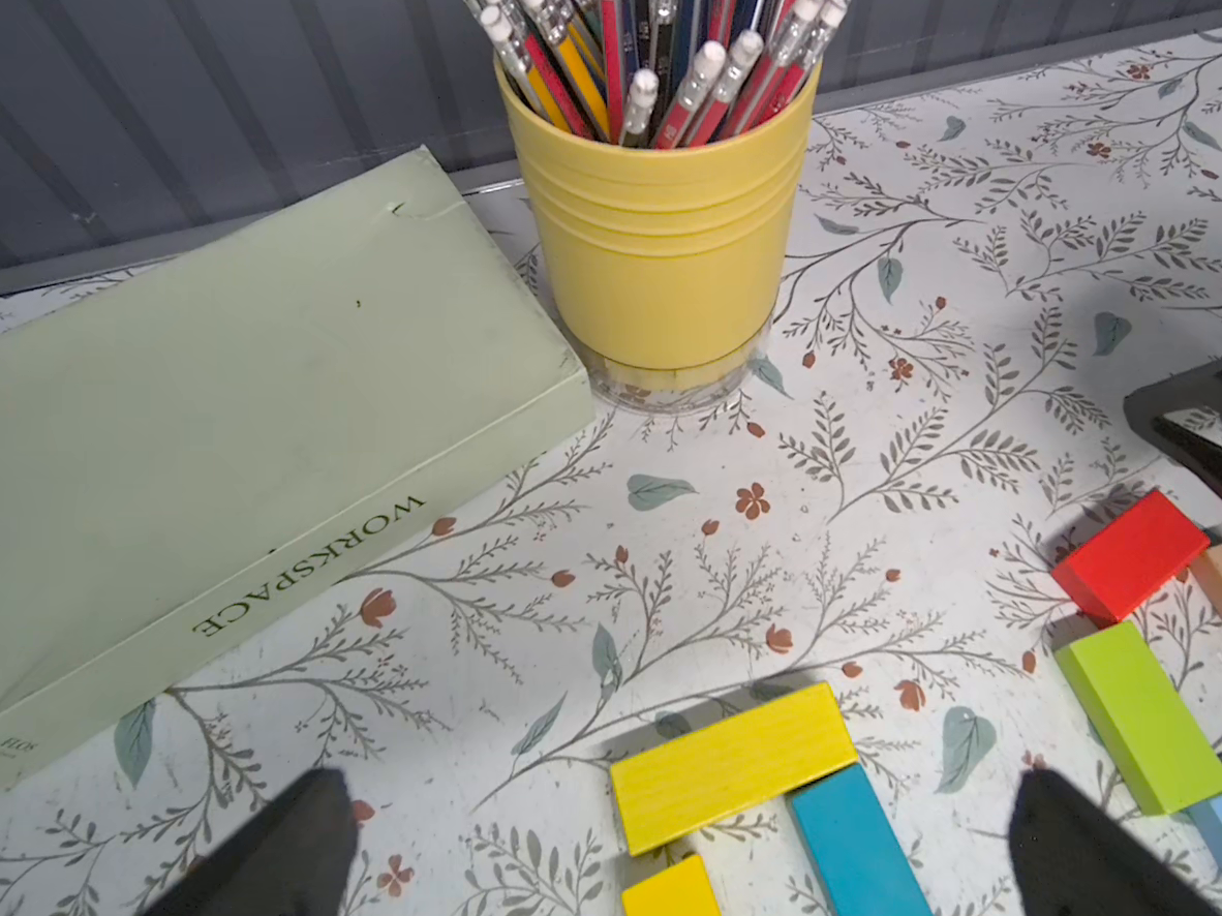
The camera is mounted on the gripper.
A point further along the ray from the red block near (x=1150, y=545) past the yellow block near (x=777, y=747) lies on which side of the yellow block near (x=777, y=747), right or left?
left
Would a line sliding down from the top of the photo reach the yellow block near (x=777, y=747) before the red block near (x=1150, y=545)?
no
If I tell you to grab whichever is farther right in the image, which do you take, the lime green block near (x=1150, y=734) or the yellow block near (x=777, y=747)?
the lime green block
